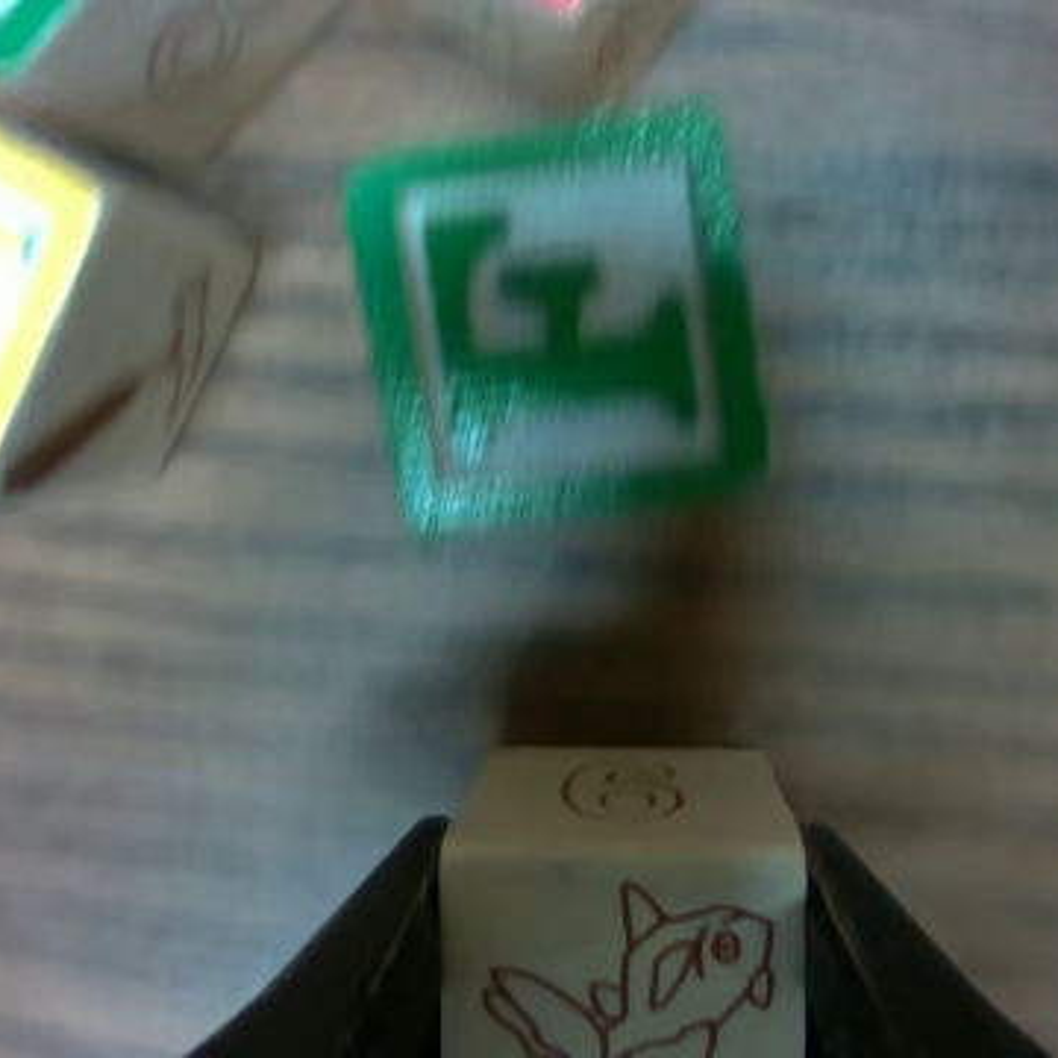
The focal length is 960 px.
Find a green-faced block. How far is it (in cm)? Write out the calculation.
Pixel: (548, 239)
Edge pixels: (529, 137), (595, 513)
Apparent size = √((595 − 529)² + (513 − 137)²) = 382 px
Actual size ≈ 2.8 cm
Distance = focal length × actual size ÷ apparent size = 960 × 2.8 ÷ 382 = 7.0 cm
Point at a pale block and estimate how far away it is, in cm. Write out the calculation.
Pixel: (624, 853)
Edge pixels: (442, 903), (803, 903)
Apparent size = 803 − 442 = 361 px
Actual size ≈ 2.9 cm
Distance = focal length × actual size ÷ apparent size = 960 × 2.9 ÷ 361 = 7.7 cm
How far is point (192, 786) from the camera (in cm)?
11.1
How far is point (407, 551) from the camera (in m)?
0.11
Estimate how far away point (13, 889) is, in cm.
11.3
